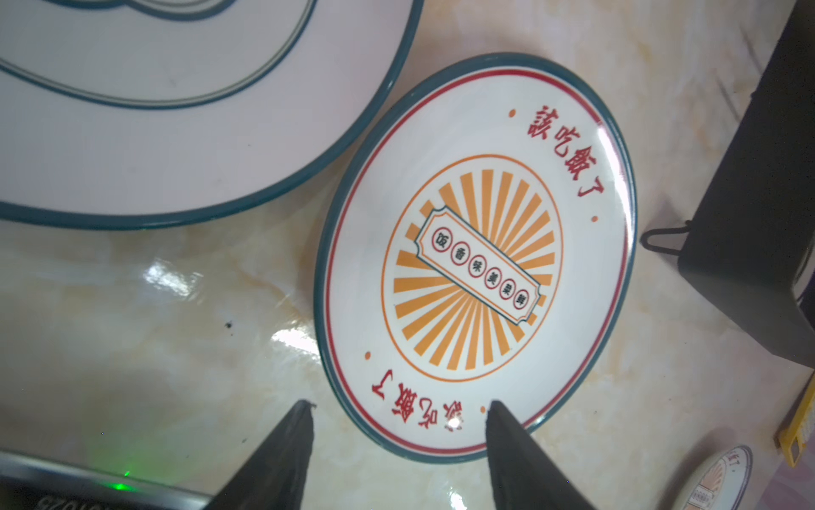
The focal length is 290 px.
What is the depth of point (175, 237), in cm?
11.1
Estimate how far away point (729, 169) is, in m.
0.193
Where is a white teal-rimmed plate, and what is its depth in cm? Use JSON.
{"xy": [476, 257], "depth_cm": 16.4}
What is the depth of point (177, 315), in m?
0.116
